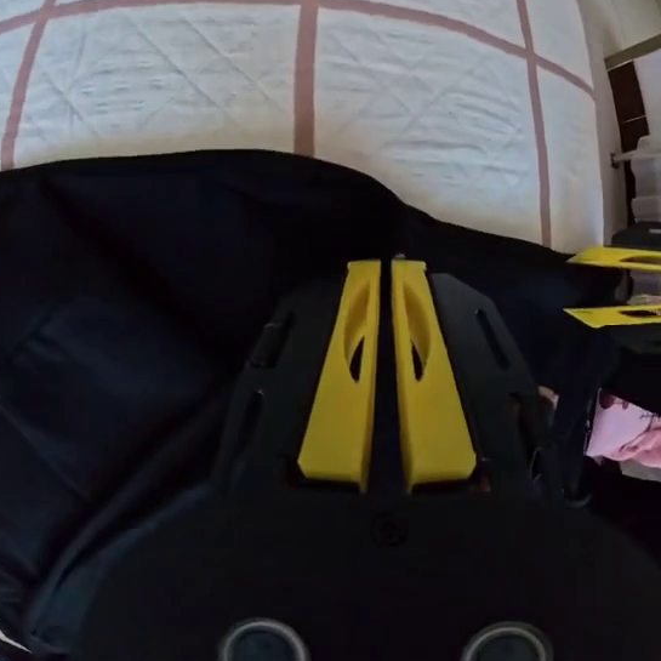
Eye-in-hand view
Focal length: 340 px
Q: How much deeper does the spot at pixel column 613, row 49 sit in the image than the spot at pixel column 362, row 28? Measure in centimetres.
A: Depth difference is 66.9 centimetres.
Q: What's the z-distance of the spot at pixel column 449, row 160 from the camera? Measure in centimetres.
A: Depth: 17.8 centimetres.
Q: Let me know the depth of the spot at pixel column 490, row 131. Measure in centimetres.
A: Close to 18.0 centimetres.
